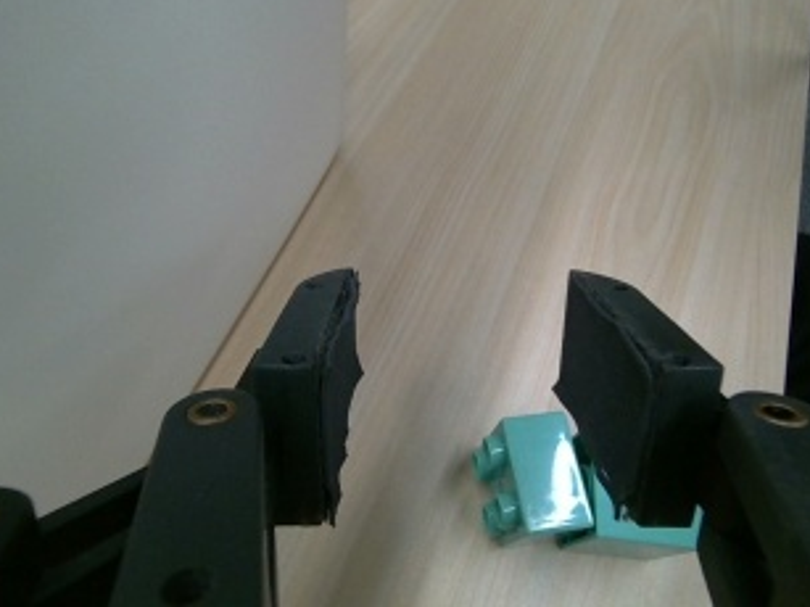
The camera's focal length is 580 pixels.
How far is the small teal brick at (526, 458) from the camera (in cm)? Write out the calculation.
True size ≈ 3.1 cm
Edges: (519, 418), (541, 535)
Size in pixels = √((541 - 519)² + (535 - 418)²) = 119 px
Depth = focal length × true size / size in pixels = 580 × 3.1 / 119 = 15.1 cm
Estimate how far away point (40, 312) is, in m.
0.096
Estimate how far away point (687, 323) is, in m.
0.220
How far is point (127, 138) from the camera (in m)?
0.100
